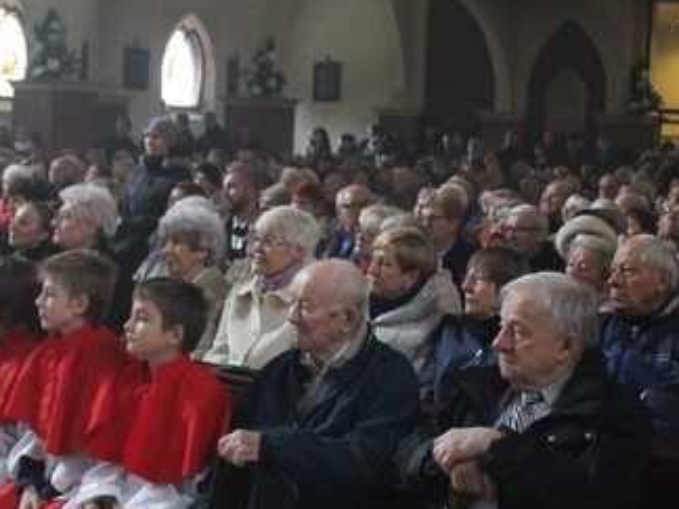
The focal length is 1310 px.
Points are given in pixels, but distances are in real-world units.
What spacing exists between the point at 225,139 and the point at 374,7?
6639 millimetres

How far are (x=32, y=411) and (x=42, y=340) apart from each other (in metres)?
0.36

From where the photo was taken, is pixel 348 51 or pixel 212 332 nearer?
pixel 212 332

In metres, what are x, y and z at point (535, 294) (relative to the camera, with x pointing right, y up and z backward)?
(0.51, -0.10, -3.42)

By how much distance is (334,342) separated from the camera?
3.81 m

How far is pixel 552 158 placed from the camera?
64.3ft

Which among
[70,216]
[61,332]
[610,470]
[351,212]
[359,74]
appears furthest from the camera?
[359,74]

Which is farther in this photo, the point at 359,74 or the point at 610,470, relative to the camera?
the point at 359,74

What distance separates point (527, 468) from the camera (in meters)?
3.14

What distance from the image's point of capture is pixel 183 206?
552 cm

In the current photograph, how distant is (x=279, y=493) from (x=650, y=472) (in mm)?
1014

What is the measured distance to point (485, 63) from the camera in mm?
23945

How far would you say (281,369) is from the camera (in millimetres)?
4037

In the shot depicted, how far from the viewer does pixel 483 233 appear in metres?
6.76

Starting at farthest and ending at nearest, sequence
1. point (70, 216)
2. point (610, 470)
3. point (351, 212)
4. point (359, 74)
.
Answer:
point (359, 74) → point (351, 212) → point (70, 216) → point (610, 470)

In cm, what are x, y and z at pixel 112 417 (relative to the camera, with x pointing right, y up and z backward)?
(-74, -53, -421)

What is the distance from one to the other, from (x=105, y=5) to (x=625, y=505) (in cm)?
2119

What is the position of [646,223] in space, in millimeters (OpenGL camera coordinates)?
(1653, 171, -7161)

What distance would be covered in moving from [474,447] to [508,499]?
16 centimetres

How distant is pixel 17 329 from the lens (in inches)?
186

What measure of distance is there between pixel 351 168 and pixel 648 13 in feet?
34.2

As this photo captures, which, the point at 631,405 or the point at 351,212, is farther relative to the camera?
the point at 351,212

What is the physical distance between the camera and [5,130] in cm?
1561
